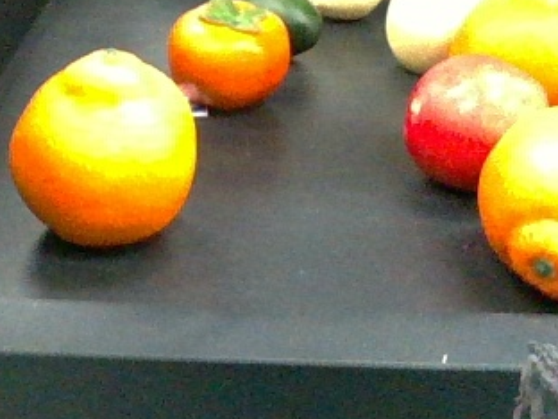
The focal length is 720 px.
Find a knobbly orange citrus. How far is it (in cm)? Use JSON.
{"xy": [101, 147], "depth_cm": 31.3}
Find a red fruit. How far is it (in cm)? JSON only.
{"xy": [471, 97], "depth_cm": 37.8}
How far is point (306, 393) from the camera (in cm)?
19.6
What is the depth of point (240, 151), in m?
0.457
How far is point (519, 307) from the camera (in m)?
0.303
